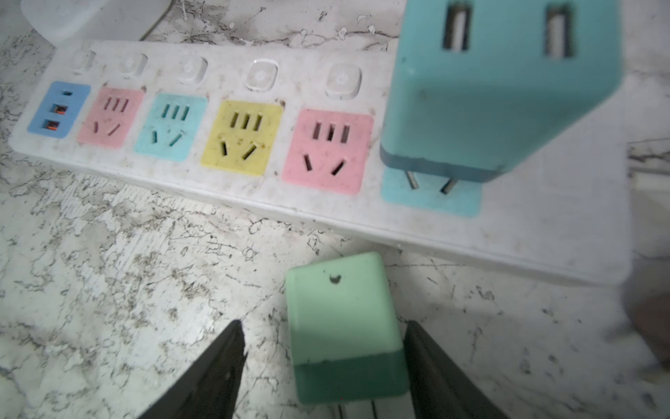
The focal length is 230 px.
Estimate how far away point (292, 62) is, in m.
0.116
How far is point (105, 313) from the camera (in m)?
0.136
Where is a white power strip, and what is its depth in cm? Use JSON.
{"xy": [544, 225], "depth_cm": 7.7}
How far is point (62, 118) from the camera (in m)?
0.141
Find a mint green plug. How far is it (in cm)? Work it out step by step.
Location: (344, 312)
Edges: (290, 337), (397, 322)
Apparent span = sqrt((397 - 290)**2 + (337 - 322)**2) = 108 px
Physical span ~ 3.9 cm
Distance from the camera = focal length * physical span / apparent span = 230 * 3.9 / 108 = 8.3 cm
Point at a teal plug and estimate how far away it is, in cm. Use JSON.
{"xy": [500, 90], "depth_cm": 4.6}
